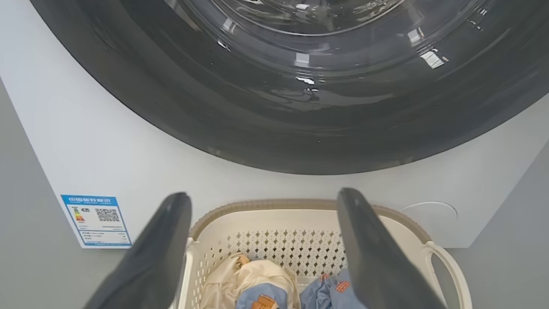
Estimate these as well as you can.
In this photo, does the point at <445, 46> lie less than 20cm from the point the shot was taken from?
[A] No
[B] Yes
A
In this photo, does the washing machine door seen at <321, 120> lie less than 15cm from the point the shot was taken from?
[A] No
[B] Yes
A
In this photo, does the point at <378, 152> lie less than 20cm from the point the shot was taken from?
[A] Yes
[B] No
B
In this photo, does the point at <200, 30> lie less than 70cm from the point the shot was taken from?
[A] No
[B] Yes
B
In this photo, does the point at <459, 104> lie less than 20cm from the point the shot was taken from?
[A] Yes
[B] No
B
